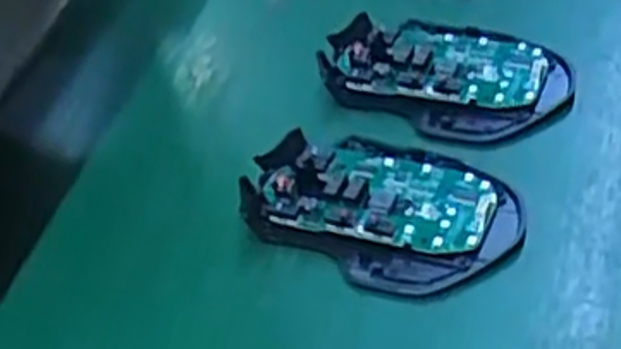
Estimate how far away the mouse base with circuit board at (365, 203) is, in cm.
41.8
